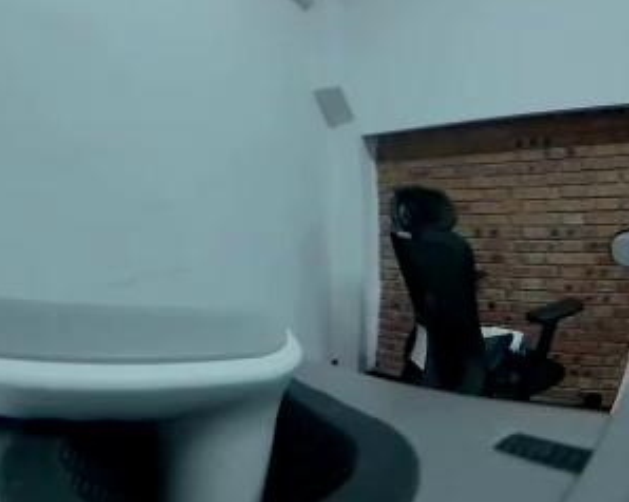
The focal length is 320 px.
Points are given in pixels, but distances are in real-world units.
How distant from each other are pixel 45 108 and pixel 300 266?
1150 mm

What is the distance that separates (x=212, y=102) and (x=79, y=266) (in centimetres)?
63.2

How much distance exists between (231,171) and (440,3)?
1.319 metres

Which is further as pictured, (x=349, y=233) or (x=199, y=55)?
(x=349, y=233)

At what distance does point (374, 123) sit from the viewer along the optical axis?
1536mm

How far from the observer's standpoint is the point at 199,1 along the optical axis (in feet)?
2.578

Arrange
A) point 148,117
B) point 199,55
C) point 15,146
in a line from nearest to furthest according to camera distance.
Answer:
point 15,146, point 148,117, point 199,55

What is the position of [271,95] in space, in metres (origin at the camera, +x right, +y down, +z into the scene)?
(-0.141, -0.603, 1.161)

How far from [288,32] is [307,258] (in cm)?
103.4

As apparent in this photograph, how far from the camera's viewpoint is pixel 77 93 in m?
0.497

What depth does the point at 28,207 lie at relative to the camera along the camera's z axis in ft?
1.454

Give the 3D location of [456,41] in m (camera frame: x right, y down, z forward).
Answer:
(0.720, -0.908, 1.329)

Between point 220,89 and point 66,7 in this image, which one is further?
point 220,89

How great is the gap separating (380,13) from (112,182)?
1542mm

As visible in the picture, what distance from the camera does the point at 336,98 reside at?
57.97 inches

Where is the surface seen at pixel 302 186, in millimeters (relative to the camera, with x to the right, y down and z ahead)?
(-44, -279, 1404)

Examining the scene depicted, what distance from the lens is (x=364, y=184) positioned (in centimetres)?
164.2

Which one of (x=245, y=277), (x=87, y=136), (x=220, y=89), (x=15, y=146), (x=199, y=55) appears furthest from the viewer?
(x=245, y=277)

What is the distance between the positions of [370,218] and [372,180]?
0.198 metres

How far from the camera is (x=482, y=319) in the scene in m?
1.642

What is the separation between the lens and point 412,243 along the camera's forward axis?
45.02 inches

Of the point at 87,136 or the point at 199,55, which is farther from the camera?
the point at 199,55

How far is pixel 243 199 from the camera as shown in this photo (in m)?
1.051
